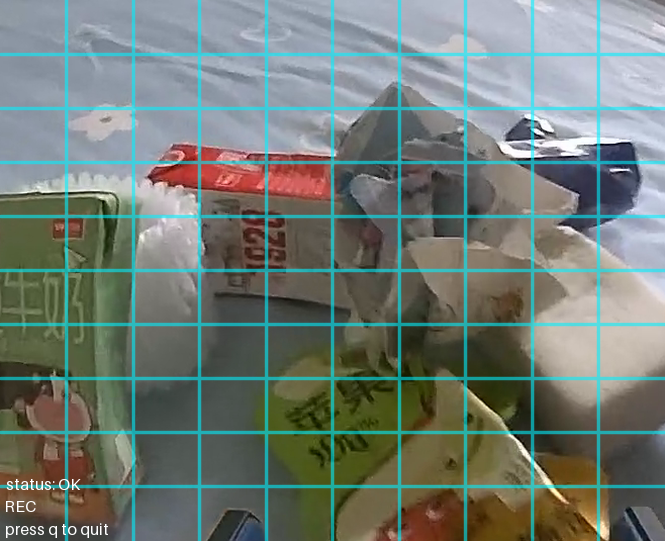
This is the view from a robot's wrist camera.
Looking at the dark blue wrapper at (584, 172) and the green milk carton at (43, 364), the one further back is the dark blue wrapper.
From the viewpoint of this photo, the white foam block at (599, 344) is 6 in away.
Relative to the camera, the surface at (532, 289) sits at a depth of 6 in.
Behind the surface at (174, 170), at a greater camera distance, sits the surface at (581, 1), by 12 in.
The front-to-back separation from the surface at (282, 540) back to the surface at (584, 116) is 8 in.
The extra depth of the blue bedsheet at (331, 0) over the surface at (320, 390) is 12 in.
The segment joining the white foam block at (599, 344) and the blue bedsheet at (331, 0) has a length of 16 in.
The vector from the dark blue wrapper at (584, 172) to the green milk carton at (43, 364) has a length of 7 in.
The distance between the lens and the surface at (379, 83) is 14 in.
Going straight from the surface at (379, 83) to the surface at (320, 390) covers 10 in.
